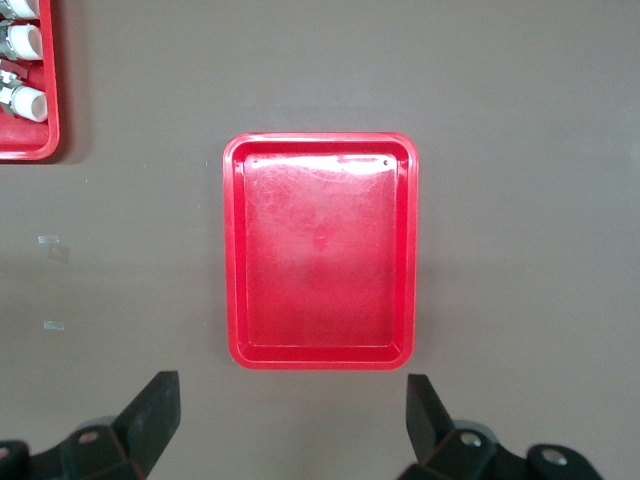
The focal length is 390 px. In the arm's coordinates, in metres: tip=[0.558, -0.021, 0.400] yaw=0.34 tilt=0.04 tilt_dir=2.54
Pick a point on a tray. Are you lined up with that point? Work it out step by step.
Tray: pixel (321, 250)
Spot straight below the gripper: (319, 259)
Gap right in the image ≈ 0.003 m
Gap up in the image ≈ 0.014 m
Image right, in the arm's axes = (cos(yaw), sin(yaw)) = (cos(0.34), sin(0.34)) = (0.943, 0.333)
Image up, in the arm's axes = (-sin(yaw), cos(yaw)) = (-0.333, 0.943)
Move = gap right * image right + gap up * image up = 0.003 * (0.943, 0.333) + 0.014 * (-0.333, 0.943) = (-0.002, 0.014) m
Target = tip + move = (0.558, -0.021) + (-0.002, 0.014) = (0.556, -0.007) m
Distance to move = sqrt((-0.002)^2 + 0.014^2) = 0.014 m
Lined up (within 0.02 m)? 0.014 < 0.02, so yes
